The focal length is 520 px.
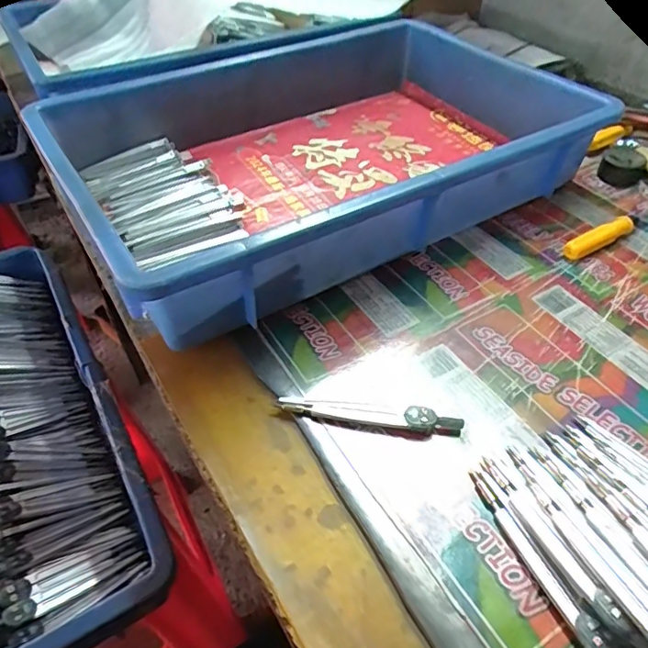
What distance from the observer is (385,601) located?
0.789ft

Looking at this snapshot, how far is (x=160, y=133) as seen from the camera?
503 millimetres

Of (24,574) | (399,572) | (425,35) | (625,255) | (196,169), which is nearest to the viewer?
(399,572)

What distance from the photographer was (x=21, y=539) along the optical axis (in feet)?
1.22

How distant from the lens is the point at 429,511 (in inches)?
10.62

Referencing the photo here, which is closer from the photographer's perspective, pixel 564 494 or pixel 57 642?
pixel 564 494

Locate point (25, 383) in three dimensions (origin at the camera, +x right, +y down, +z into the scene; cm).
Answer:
(-27.9, 5.5, 48.2)

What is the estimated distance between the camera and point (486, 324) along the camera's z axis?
1.199ft

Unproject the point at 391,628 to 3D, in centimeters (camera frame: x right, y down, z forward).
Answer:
(3.0, 13.7, 23.3)

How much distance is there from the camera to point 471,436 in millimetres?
303

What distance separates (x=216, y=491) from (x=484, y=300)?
23.1cm

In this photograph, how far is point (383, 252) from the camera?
0.38 m

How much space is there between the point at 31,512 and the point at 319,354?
24.9cm

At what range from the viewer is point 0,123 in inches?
33.36

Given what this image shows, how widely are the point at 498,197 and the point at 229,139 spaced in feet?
0.90

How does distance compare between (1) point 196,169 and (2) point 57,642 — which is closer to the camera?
(2) point 57,642

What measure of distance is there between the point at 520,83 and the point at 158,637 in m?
0.73

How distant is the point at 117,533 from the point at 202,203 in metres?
0.27

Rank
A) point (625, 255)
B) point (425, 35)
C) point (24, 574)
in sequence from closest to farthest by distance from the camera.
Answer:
point (24, 574), point (625, 255), point (425, 35)

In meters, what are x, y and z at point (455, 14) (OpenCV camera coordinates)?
(0.175, -0.412, 0.685)

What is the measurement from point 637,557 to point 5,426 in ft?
1.50

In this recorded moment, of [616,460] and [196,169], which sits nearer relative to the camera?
[616,460]

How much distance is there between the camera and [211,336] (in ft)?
1.14
